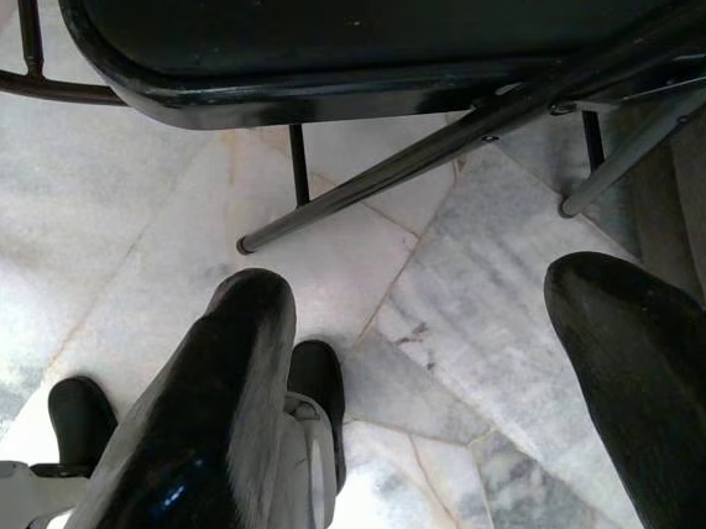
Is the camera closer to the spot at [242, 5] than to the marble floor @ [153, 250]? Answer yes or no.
Yes
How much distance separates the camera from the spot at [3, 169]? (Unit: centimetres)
64.9cm
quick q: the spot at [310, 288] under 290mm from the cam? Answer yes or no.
No
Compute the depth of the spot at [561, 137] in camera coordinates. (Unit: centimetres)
64.1cm
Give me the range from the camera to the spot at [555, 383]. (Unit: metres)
0.623m
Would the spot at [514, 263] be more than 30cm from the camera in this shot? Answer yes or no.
Yes
